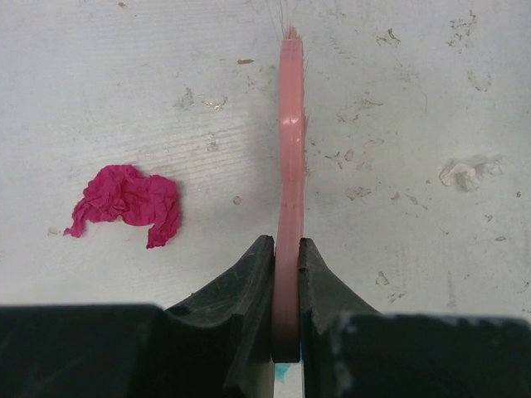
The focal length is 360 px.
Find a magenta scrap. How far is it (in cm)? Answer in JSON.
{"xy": [126, 201], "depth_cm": 26.4}
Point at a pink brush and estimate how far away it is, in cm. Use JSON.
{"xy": [291, 141], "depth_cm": 15.4}
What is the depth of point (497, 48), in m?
0.323
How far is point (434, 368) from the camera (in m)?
0.030
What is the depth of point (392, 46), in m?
0.304
